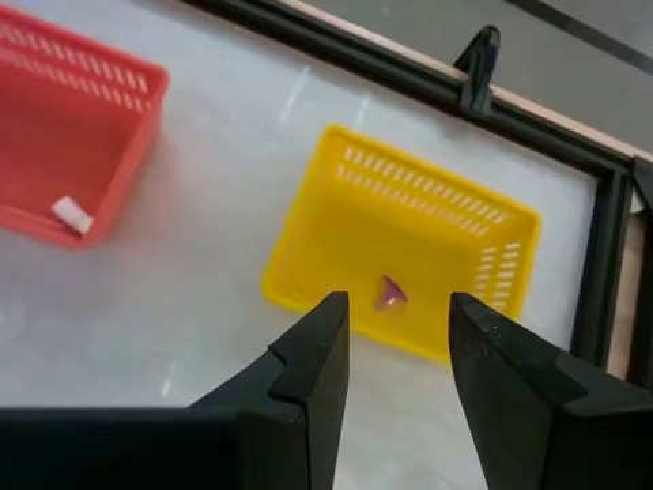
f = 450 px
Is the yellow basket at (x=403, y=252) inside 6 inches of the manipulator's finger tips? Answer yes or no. No.
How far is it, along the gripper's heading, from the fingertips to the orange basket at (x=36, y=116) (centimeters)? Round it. 20 centimeters.
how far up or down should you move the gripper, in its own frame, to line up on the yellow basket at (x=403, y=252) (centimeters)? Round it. Down by 6 centimeters.
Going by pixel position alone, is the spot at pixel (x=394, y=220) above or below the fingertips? Above.
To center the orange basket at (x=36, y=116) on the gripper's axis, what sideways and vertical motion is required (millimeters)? Left by 226 millimeters, up by 32 millimeters.
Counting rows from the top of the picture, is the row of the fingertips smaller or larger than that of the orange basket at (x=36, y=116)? Larger.
